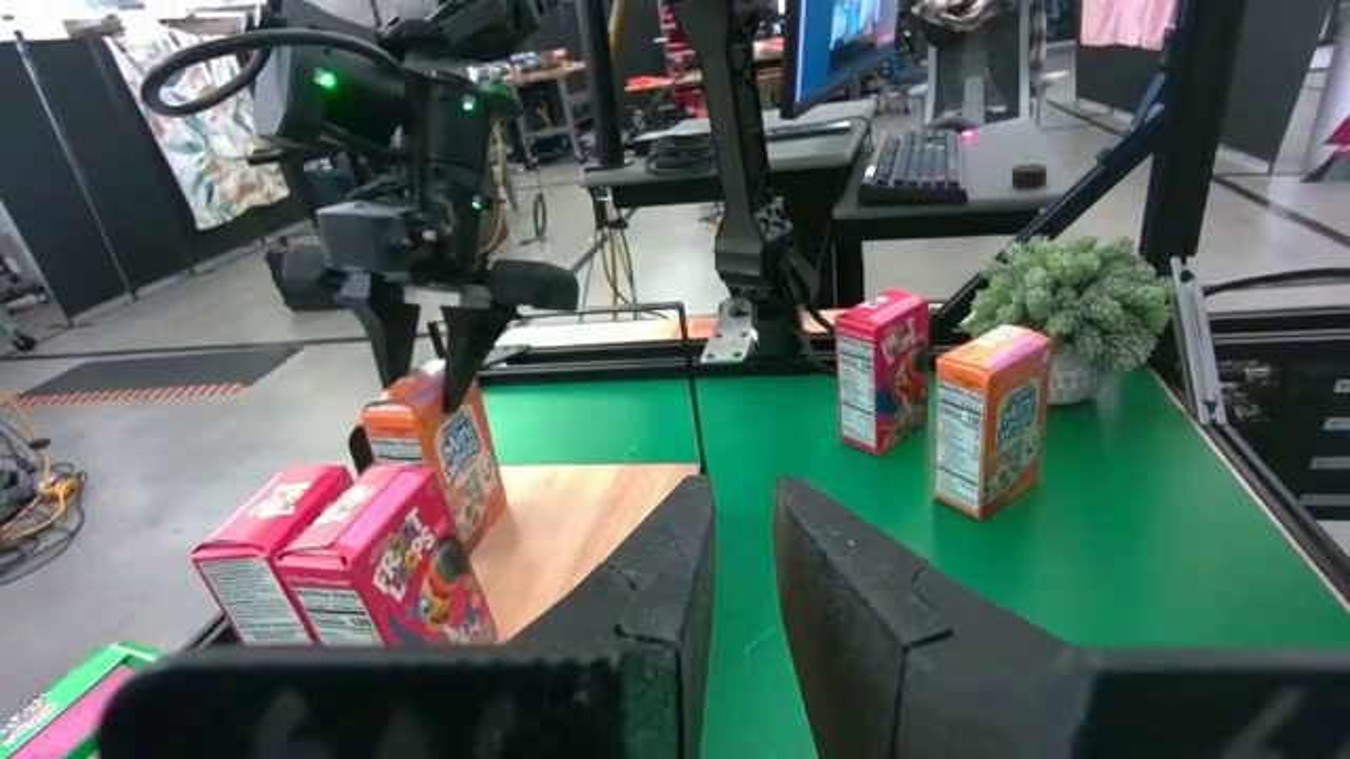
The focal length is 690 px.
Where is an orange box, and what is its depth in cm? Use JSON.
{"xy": [996, 370], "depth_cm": 44.9}
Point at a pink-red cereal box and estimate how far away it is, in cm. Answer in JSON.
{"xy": [882, 325], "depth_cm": 54.3}
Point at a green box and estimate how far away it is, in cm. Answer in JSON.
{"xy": [49, 726], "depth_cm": 23.1}
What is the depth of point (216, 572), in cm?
32.2
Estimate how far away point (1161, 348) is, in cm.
62.9
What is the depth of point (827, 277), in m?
1.162
